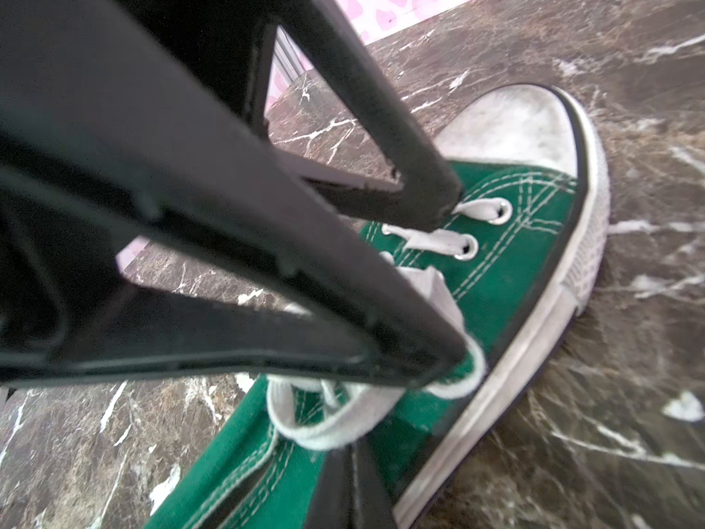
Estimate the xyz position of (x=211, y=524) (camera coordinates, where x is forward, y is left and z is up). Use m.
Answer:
(0.096, 0.044, -0.076)

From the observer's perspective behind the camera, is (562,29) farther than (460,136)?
Yes

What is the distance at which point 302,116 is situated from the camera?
447mm

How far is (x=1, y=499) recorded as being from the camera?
269mm

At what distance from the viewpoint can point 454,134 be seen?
14.8cm

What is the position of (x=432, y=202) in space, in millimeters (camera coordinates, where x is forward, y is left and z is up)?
(83, -21, 15)

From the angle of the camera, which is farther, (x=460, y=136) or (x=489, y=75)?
(x=489, y=75)

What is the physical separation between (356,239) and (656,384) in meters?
0.11

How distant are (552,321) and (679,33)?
0.18 metres

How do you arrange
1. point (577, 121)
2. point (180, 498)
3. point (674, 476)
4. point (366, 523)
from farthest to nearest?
point (577, 121) > point (180, 498) > point (674, 476) > point (366, 523)

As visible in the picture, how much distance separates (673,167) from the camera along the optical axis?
12.8 centimetres

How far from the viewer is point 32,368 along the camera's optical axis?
0.05 m

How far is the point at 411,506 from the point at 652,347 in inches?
3.48

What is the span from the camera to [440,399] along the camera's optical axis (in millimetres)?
96

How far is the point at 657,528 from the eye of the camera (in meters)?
0.08

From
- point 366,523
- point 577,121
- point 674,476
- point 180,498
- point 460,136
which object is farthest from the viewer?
point 460,136

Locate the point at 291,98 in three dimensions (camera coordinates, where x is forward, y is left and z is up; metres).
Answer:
(0.545, 0.106, 0.270)

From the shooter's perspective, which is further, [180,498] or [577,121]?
[577,121]

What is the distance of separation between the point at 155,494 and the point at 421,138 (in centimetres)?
22.3

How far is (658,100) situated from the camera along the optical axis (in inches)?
5.92

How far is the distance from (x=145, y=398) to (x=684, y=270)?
1.040 ft

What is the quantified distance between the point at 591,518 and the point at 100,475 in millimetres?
281

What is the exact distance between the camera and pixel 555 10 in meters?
0.25
